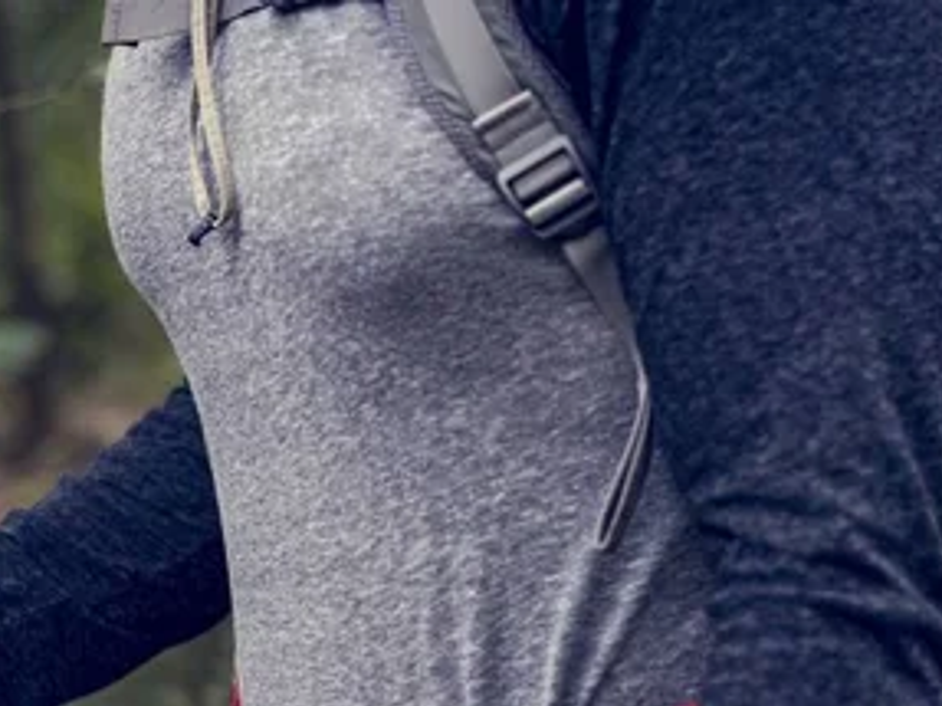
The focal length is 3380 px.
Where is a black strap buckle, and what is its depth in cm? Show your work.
Position in the image: (539, 169)
Edges: (500, 103), (579, 234)
Span in the image = √((579 - 500)² + (234 - 103)²) = 153 px
Actual span ≈ 5.4 cm
Distance = focal length × actual span / span in the image = 3380 × 5.4 / 153 = 119.3 cm
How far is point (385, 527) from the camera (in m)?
1.277
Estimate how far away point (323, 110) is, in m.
1.240
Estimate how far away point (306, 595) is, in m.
1.323
